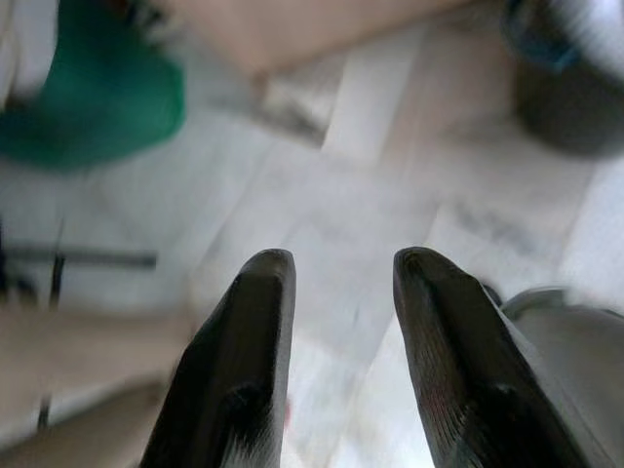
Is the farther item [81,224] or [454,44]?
[81,224]

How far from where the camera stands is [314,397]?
25.95 inches

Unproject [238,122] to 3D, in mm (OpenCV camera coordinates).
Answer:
(-155, -227, 795)

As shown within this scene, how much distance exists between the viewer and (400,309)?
96mm

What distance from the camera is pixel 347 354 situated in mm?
652

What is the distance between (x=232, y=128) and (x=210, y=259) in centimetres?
26.8

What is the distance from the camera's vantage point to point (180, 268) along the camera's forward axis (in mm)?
797

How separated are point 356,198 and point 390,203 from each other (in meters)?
0.059

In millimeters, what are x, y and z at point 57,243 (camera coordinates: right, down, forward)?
(-589, 18, 898)

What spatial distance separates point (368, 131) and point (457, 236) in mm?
239

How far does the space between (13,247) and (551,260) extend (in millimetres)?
1127

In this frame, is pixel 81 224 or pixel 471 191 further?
pixel 81 224

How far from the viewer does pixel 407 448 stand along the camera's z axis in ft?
1.995

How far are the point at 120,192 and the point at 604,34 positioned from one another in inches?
33.72

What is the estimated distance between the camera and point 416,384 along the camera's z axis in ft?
0.269

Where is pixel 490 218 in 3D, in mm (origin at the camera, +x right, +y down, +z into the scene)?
(278, -26, 627)

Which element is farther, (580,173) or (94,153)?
(94,153)

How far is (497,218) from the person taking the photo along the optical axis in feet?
2.048

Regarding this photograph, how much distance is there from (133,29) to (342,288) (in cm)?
66.4

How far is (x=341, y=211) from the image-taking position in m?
0.692

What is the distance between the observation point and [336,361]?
0.655 m
